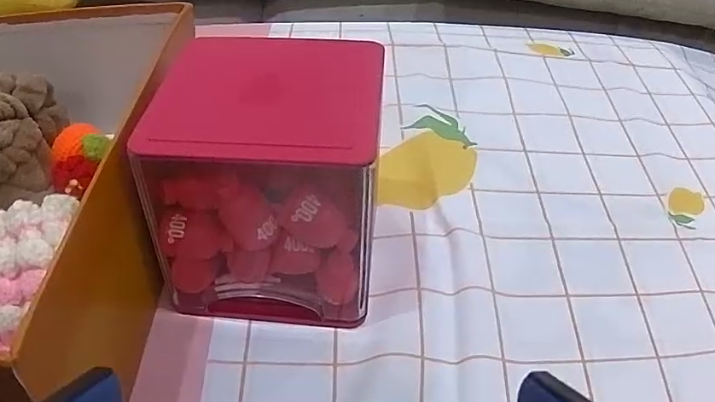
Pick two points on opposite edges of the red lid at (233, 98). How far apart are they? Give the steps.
Physical size ≈ 11.7 cm
Opposite edges: (154, 95), (380, 104)
Size in the image = sqrt((380 - 154)^2 + (104 - 95)^2) = 226 px
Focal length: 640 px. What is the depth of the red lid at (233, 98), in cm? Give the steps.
Depth = focal length * physical size / size in the image = 640 * 11.7 / 226 = 33.1 cm
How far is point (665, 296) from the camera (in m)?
0.364
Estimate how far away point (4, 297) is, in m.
0.284
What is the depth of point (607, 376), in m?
0.325
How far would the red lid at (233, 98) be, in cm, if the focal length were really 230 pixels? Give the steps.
Depth = focal length * physical size / size in the image = 230 * 11.7 / 226 = 11.9 cm
